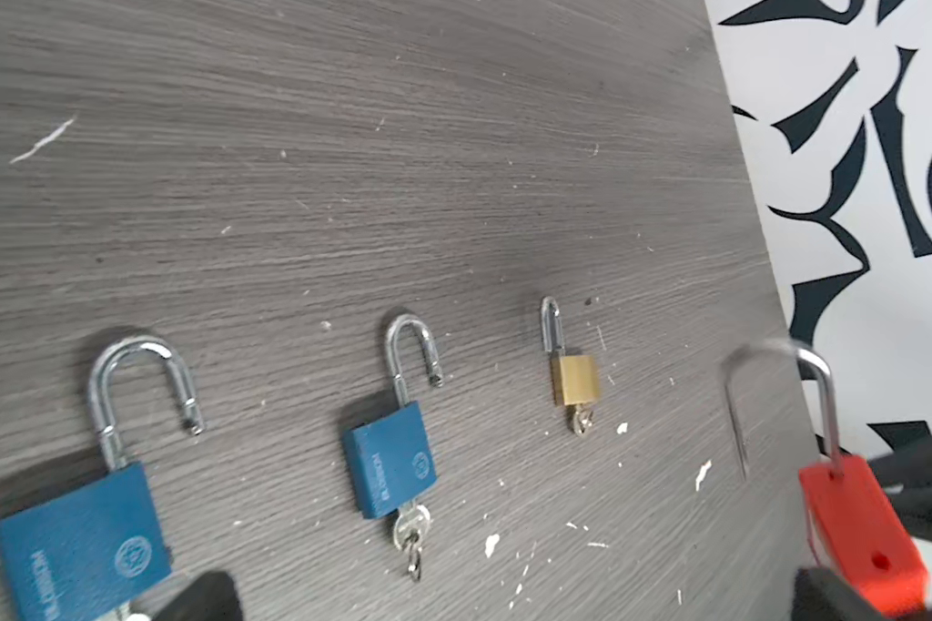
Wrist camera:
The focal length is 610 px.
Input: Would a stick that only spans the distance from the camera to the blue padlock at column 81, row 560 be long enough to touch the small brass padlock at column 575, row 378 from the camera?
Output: no
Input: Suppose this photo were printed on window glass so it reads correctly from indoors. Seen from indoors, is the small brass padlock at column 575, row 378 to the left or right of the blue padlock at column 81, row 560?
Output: right
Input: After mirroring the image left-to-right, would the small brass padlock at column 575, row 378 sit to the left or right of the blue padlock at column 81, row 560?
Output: left
